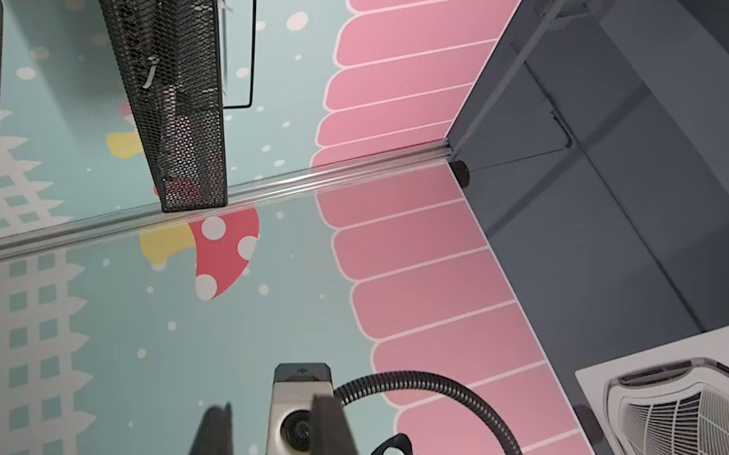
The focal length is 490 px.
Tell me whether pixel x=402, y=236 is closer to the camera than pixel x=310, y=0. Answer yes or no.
no
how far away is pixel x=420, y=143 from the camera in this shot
40.9 inches
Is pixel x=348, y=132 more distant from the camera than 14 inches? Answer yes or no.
yes
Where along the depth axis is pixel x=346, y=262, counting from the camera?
35.9 inches
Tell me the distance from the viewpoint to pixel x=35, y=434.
28.5 inches
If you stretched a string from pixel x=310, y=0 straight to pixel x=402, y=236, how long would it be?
18.5 inches
